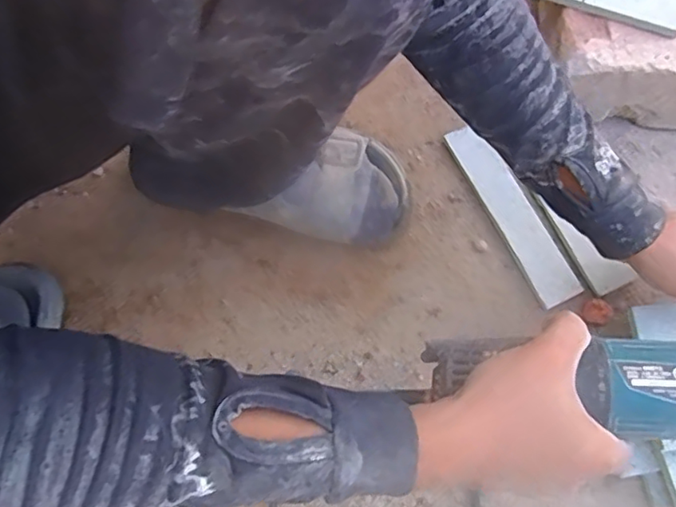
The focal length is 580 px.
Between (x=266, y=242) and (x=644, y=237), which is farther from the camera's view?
(x=266, y=242)

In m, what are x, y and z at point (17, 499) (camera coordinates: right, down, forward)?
(-0.121, 0.094, 0.248)

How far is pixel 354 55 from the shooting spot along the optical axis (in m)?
0.194

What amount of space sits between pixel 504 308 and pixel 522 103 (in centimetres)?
21.9

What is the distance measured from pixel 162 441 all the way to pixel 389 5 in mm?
197

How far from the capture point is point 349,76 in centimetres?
21.0

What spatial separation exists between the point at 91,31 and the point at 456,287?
404 mm

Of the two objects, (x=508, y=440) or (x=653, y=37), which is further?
(x=653, y=37)

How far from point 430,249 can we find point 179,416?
33.1 centimetres

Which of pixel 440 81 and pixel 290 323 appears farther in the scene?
pixel 290 323

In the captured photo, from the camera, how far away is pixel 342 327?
52.8 centimetres

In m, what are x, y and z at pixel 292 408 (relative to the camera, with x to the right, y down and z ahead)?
(-0.018, 0.070, 0.272)

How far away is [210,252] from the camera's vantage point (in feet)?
1.859

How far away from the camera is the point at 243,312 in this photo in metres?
0.542

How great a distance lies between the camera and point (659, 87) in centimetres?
50.4

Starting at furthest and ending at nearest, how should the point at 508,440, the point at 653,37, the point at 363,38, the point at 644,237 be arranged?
the point at 653,37 → the point at 644,237 → the point at 508,440 → the point at 363,38

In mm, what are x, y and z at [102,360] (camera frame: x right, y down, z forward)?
(-103, 47, 280)

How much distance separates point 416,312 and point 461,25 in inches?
10.44

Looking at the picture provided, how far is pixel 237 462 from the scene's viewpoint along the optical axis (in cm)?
26.1

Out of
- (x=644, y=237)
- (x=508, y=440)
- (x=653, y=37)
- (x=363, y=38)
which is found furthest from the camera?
(x=653, y=37)

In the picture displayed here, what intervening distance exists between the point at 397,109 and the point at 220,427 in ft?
1.426

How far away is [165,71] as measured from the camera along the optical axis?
19.0 centimetres

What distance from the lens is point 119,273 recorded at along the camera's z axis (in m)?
0.562
